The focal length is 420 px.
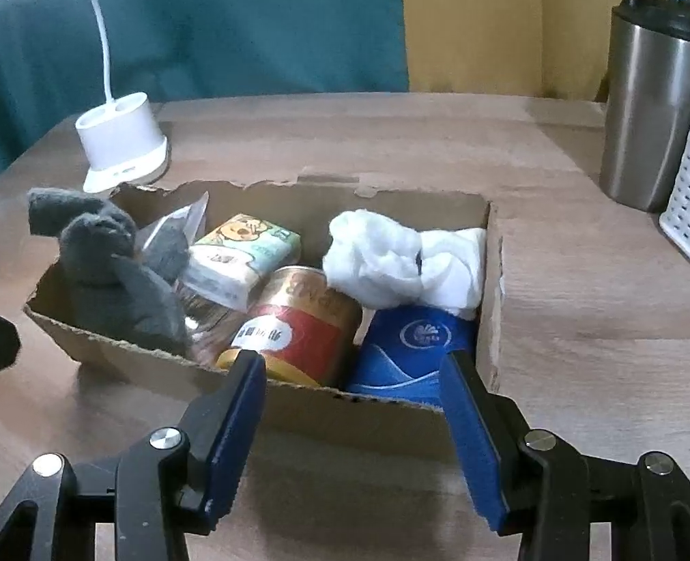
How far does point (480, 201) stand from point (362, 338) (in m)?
0.097

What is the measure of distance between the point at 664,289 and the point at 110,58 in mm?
714

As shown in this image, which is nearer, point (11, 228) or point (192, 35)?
point (11, 228)

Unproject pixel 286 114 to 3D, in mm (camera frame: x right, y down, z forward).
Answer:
(-69, -195, 470)

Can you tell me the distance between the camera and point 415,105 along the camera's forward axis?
1.478 ft

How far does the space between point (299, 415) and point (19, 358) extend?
25.1 centimetres

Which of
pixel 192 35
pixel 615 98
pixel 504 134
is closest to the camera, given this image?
pixel 615 98

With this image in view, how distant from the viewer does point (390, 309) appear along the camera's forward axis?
0.220 m

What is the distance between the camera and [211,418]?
0.090 metres

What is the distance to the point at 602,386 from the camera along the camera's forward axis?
0.648ft

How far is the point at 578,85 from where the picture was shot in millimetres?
417

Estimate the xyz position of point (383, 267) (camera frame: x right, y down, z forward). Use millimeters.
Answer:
(19, -6, 210)

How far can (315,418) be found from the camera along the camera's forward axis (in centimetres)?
17.6

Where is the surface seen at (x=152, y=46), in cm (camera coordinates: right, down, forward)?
(-27.1, -31.9, 47.8)

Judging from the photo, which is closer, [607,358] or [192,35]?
[607,358]

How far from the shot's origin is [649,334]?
0.693ft

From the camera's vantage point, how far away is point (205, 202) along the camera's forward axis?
0.263 m

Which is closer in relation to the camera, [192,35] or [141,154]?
[141,154]

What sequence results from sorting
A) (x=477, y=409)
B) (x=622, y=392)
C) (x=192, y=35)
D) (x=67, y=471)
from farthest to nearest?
(x=192, y=35) > (x=622, y=392) > (x=477, y=409) > (x=67, y=471)

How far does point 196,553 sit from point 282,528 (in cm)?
4.7

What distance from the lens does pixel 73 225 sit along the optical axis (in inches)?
7.87

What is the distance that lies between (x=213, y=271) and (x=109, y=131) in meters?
0.291

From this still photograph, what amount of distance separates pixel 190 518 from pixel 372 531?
131 millimetres
